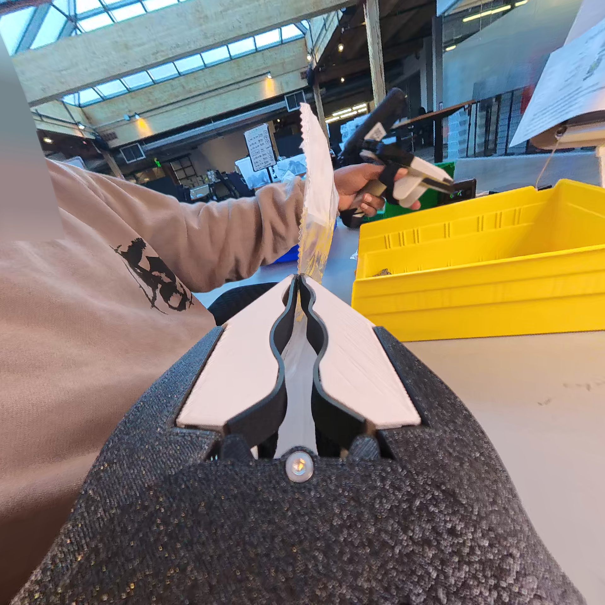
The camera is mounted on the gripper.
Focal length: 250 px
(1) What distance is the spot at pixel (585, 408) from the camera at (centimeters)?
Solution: around 20 cm
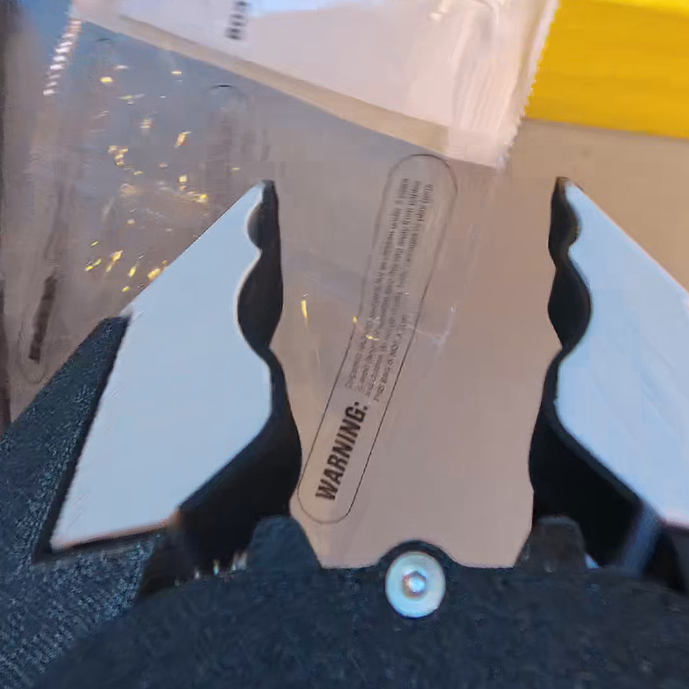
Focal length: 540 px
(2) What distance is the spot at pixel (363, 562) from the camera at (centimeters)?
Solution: around 22 cm
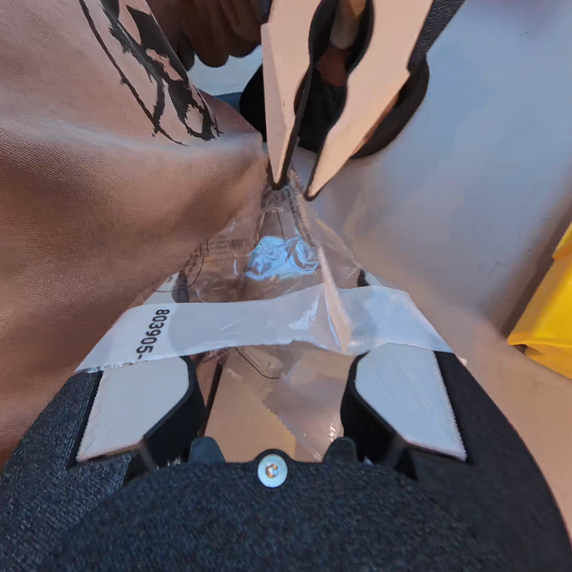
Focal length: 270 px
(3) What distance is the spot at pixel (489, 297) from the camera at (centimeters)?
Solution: around 20 cm
